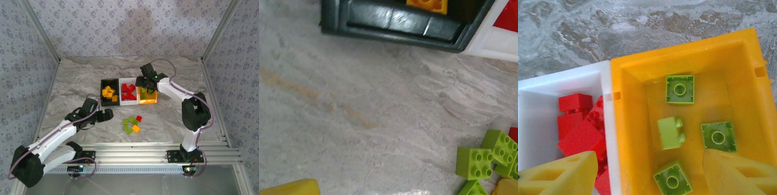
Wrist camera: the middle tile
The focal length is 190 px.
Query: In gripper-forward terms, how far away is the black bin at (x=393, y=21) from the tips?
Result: Still 8.3 cm.
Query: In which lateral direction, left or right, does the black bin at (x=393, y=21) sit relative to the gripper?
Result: The black bin at (x=393, y=21)? left.
